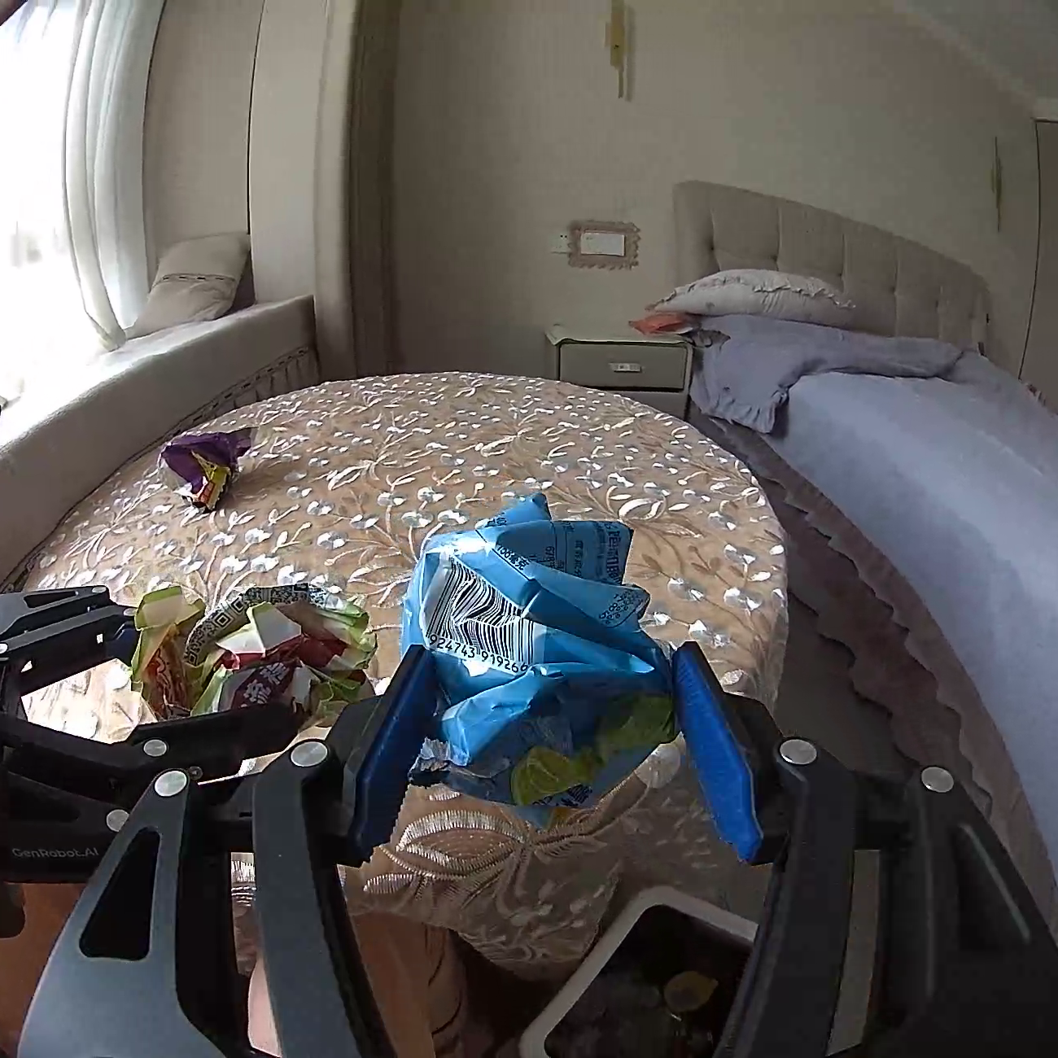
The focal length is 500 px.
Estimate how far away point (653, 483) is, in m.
0.436
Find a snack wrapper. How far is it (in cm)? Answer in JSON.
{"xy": [204, 461], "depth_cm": 38.6}
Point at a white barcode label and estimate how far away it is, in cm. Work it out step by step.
Location: (471, 622)
Edge pixels: (470, 660), (493, 587)
Span in pixels = √((493 - 470)² + (660 - 587)²) = 77 px
True span ≈ 1.8 cm
Distance from the camera = focal length × true span / span in pixels = 500 × 1.8 / 77 = 11.7 cm
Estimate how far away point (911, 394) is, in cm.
101.3
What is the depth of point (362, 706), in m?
0.092
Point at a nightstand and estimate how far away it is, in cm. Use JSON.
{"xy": [647, 369], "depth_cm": 161.4}
